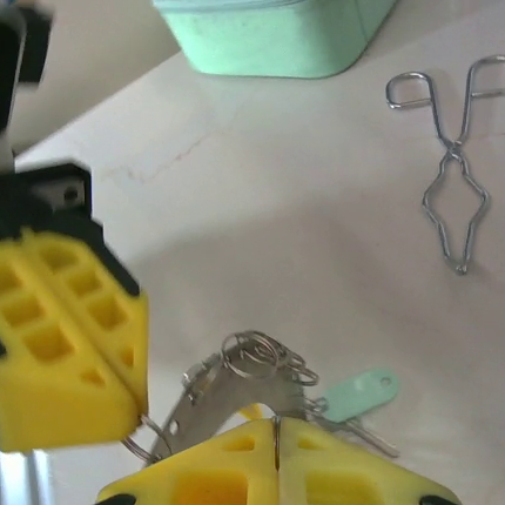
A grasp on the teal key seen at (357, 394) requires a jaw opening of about 2.2 centimeters.
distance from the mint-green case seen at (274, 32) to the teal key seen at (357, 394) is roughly 33.6 centimeters
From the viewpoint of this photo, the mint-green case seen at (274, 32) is 42.5 centimeters away.
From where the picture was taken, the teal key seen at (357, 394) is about 27.4 centimeters away.
